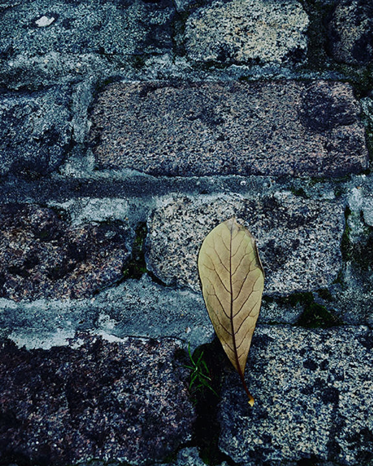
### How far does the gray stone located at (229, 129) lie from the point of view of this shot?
558 mm

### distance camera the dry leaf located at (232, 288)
459 mm

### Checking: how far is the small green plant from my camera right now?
469 mm

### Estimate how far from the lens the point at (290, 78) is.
590 mm

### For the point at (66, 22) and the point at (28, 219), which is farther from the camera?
The point at (66, 22)

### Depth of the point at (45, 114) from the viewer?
575 mm

